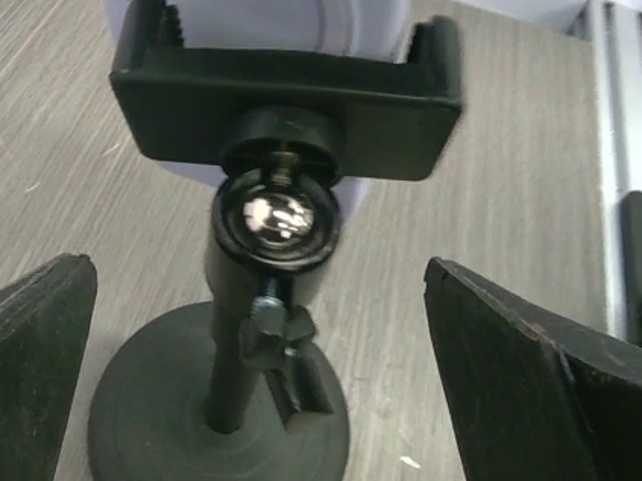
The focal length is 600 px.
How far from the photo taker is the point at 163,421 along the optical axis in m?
0.251

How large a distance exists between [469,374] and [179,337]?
17.9 cm

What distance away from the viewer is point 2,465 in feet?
0.315

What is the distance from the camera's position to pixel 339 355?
293mm

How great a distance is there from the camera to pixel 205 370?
0.267m

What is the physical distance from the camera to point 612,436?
7.5cm

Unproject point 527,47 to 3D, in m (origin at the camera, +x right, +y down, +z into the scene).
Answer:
(0.155, -0.146, 0.452)

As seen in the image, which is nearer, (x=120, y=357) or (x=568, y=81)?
(x=120, y=357)

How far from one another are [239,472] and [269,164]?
17.9 centimetres

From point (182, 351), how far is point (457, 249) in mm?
162

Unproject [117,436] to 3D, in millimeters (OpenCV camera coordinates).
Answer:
(-83, 80, 243)

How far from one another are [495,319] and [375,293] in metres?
0.206

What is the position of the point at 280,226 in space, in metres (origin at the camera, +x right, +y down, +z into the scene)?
(-0.008, -0.003, 0.108)

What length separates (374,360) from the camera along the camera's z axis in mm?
296

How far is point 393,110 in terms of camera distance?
11.2 centimetres

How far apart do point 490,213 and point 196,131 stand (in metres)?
0.270

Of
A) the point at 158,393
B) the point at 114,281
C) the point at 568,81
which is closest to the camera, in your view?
the point at 158,393

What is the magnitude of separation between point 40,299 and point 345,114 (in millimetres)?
68

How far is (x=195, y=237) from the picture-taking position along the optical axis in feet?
1.015

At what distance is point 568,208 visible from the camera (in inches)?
14.76

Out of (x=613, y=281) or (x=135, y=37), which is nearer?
(x=135, y=37)

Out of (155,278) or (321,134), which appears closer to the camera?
(321,134)

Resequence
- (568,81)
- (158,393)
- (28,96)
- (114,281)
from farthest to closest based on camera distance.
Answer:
(568,81) → (28,96) → (114,281) → (158,393)
